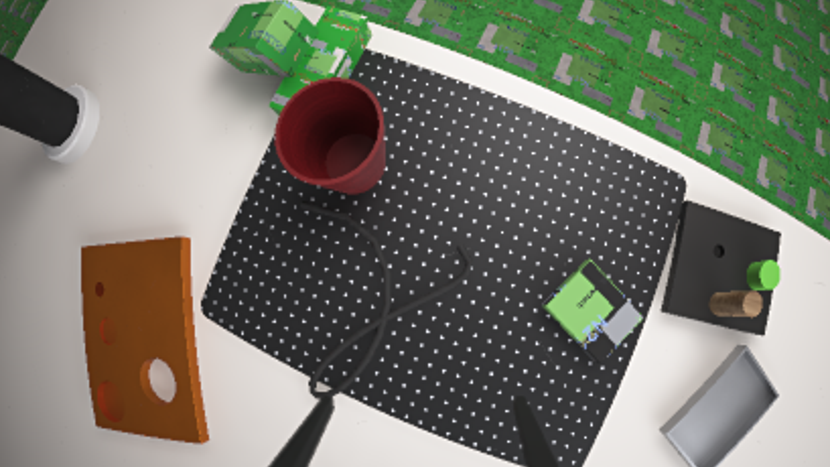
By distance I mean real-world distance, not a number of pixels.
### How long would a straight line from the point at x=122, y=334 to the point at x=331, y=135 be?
27.3 cm

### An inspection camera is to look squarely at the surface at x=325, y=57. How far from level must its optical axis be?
89 deg

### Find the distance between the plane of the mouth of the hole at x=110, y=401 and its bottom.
1.0 cm

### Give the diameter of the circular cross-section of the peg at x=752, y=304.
1.9 cm

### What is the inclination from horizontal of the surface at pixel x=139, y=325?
0 deg

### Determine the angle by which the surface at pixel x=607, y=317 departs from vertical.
90 deg

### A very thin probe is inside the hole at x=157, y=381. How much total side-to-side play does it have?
4.3 cm

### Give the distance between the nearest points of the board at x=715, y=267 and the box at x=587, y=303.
2.2 cm

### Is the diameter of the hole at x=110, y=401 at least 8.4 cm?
nope

